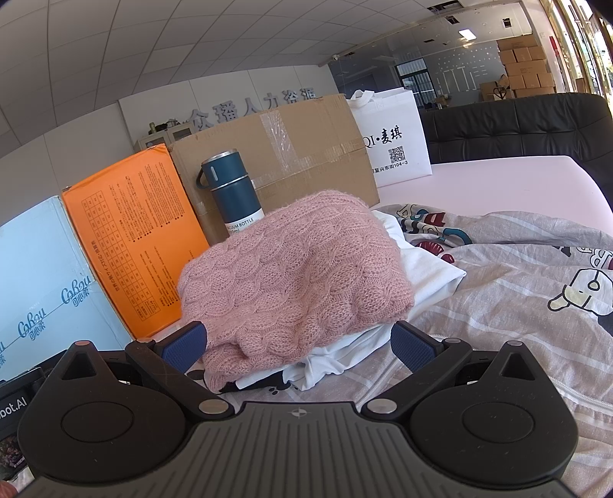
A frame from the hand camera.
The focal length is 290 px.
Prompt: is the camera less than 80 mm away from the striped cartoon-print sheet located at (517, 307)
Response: No.

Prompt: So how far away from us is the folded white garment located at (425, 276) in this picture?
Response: About 25.8 cm.

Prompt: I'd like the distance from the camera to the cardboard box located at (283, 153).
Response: About 54.2 cm.

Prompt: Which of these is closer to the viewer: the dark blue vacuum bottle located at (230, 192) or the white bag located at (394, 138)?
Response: The dark blue vacuum bottle.

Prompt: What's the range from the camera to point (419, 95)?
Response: About 565.6 cm.

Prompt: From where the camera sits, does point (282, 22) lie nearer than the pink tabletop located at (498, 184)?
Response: No.

